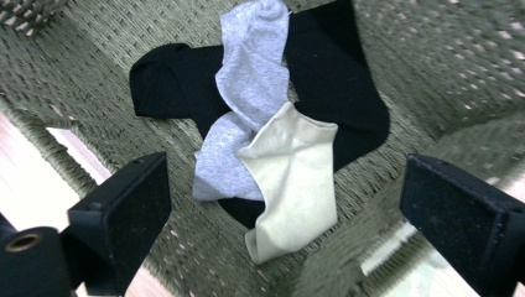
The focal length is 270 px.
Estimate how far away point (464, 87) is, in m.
0.22
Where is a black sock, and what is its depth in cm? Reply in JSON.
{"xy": [331, 78], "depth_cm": 25.3}
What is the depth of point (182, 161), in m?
0.28
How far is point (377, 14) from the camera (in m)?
0.24
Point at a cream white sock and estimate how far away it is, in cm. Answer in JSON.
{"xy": [286, 157], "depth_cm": 24.5}
